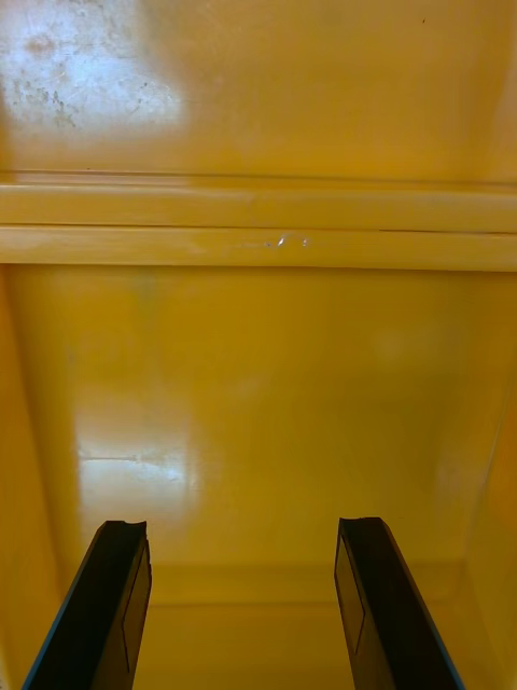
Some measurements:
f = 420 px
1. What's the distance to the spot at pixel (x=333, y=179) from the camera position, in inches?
about 8.7 inches
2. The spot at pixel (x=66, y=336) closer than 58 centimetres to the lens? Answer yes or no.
yes
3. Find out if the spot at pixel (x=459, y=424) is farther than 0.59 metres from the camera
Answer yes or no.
no
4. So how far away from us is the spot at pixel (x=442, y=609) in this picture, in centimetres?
about 32.1 centimetres
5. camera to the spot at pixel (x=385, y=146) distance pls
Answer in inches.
about 8.5 inches
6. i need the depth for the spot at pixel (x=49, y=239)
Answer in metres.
about 0.165 metres
